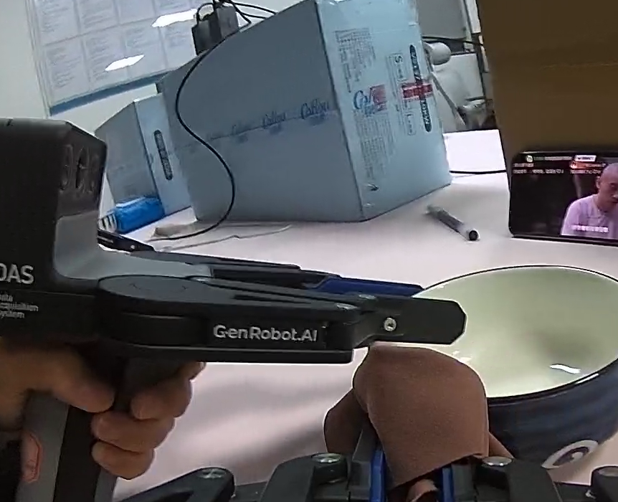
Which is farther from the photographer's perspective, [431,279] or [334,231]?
[334,231]

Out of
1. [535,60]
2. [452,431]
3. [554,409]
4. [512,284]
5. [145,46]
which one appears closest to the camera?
[452,431]

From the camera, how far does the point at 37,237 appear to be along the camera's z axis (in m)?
0.163

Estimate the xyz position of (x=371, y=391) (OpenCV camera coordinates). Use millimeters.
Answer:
(14, 31, 117)

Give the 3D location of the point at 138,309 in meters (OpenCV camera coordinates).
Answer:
(-0.054, 0.017, 0.162)

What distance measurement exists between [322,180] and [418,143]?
0.134m

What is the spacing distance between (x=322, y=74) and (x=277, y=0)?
9.858 ft

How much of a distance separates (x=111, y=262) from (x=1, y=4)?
2.935m

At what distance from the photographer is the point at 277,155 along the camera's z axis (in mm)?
725

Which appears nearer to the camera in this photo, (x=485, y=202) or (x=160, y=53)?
(x=485, y=202)

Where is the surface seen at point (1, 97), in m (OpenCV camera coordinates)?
(-1.609, -0.806, 2.356)

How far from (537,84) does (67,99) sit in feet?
8.887

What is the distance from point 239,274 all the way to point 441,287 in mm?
96

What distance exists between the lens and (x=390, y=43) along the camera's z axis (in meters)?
0.636

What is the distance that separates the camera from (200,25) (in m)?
0.982

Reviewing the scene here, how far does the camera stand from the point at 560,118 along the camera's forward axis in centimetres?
41.5

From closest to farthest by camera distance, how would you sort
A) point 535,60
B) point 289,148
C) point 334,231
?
point 535,60
point 334,231
point 289,148

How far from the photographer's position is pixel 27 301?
0.165 m

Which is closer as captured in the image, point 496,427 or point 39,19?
point 496,427

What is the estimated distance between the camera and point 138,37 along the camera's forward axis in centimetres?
276.2

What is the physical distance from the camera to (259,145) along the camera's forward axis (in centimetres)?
74.7

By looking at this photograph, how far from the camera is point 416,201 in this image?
676 mm

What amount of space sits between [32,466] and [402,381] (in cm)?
17.6
